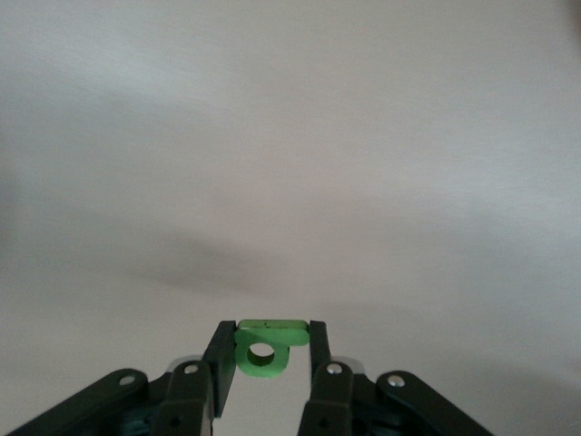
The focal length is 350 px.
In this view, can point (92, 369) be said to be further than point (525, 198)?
Yes

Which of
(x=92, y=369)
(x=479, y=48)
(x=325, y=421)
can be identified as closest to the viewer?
(x=325, y=421)

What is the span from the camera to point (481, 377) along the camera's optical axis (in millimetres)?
245

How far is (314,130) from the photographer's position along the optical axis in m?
0.215

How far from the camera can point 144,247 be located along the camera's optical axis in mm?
230

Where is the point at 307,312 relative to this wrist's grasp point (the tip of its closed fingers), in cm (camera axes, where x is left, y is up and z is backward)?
(-2.0, 0.1, -7.3)

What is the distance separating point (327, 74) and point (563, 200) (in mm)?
168

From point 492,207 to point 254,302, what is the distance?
0.165 m

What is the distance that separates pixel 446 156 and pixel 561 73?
0.081m

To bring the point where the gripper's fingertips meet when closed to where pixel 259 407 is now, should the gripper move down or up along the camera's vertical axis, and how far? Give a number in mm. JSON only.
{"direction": "down", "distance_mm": 71}

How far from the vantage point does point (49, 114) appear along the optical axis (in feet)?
0.705

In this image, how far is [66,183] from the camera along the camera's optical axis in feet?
0.731

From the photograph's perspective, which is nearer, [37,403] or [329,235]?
[329,235]

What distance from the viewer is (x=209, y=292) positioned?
236 millimetres

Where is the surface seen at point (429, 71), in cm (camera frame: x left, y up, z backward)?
(-8.1, 8.9, -20.7)

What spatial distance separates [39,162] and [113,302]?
4.02 inches

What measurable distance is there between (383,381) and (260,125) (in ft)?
0.519

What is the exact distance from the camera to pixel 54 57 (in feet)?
0.685

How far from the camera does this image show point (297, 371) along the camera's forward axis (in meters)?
0.246

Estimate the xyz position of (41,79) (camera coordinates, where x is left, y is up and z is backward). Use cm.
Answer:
(15.3, 8.6, -21.1)

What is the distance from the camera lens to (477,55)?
206 mm

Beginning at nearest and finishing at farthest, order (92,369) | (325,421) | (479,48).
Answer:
(325,421)
(479,48)
(92,369)

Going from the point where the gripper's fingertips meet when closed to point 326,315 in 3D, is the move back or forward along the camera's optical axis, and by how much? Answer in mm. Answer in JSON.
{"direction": "forward", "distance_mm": 73}

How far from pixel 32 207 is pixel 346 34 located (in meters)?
0.225

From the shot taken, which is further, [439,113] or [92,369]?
[92,369]

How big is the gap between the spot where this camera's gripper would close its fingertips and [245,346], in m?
0.019

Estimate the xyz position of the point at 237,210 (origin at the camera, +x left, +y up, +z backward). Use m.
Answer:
(0.036, 0.007, -0.224)
